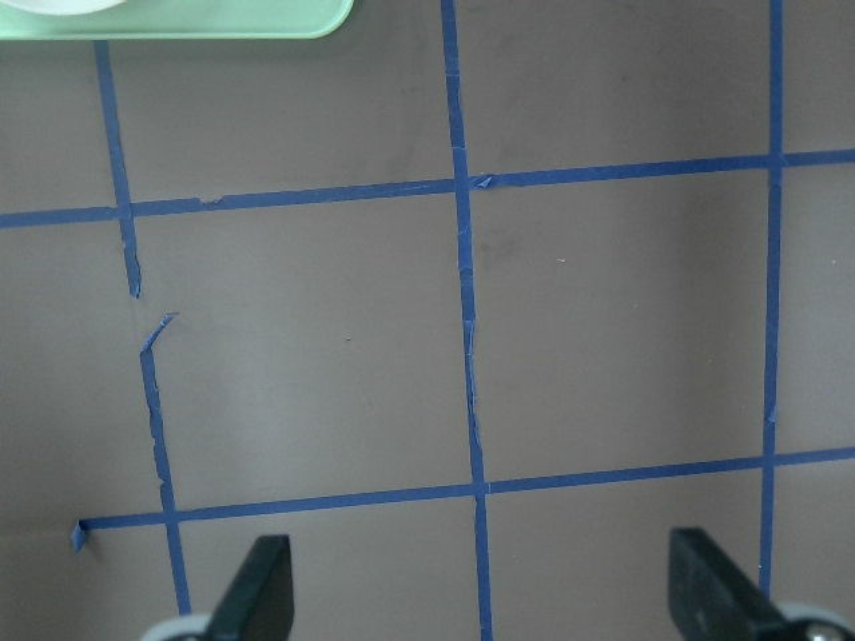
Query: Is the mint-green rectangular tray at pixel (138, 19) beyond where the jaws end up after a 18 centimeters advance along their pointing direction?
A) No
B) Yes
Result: B
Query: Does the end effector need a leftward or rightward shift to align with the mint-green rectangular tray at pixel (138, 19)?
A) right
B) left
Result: B
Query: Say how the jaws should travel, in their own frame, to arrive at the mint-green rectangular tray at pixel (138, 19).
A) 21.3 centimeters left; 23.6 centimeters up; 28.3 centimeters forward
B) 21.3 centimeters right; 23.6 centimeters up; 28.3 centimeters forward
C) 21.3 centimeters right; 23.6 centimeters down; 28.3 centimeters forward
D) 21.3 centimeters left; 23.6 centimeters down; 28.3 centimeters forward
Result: A
